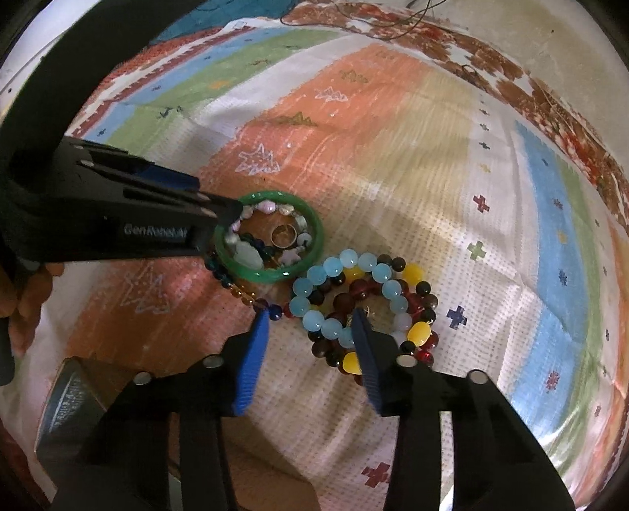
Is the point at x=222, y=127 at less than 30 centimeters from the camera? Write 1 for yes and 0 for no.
1

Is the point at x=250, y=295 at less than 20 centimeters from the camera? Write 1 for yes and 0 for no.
1

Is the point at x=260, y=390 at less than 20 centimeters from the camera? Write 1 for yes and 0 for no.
1

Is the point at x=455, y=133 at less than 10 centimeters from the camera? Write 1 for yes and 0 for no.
0

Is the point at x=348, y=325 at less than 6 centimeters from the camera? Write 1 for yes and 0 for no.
0

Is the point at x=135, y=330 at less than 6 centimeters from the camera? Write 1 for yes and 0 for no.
0

